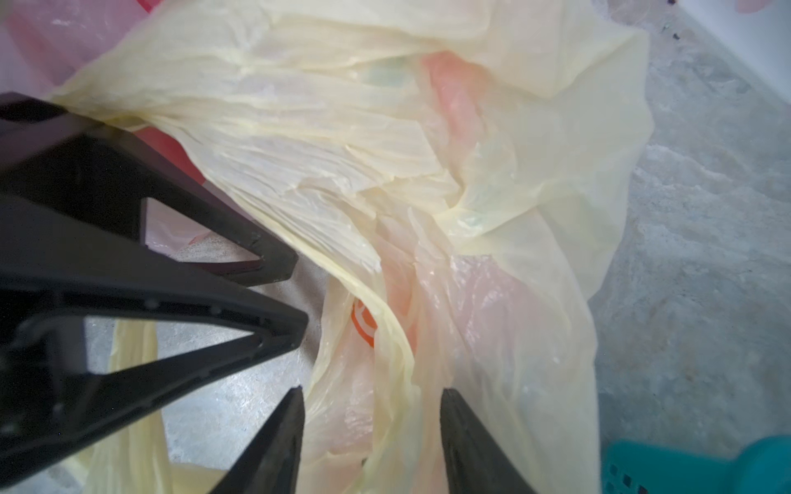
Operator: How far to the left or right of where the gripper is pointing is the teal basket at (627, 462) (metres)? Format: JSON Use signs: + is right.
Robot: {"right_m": 0.166}
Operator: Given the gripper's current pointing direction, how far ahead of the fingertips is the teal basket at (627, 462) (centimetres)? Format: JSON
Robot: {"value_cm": 4.5}
